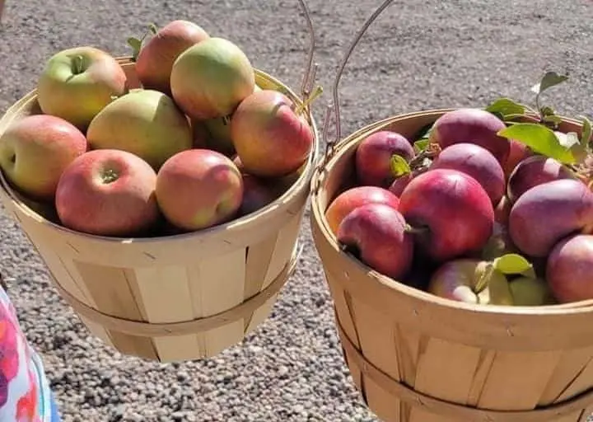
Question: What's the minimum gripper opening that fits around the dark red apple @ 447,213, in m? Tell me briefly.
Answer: The dark red apple @ 447,213 is approximately 0.075 m in width.

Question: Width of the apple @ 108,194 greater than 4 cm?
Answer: yes

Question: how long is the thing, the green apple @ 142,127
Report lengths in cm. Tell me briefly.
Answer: Tip to tip, the green apple @ 142,127 measures about 8.6 cm.

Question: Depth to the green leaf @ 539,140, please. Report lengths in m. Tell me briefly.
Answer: Measured from the camera, the green leaf @ 539,140 is 0.926 m away.

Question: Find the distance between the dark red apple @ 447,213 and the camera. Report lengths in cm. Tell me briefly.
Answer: The dark red apple @ 447,213 sits 89.0 cm from the camera.

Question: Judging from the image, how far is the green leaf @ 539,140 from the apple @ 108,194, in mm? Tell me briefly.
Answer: The straight-line distance between the green leaf @ 539,140 and the apple @ 108,194 is 347 mm.

